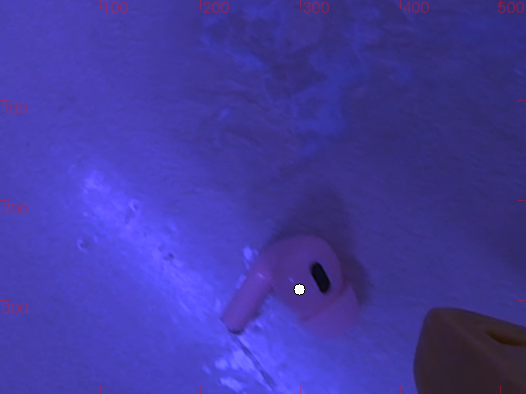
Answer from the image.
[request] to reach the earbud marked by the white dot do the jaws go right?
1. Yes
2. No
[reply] 1
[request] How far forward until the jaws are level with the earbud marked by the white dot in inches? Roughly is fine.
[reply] 1 inch
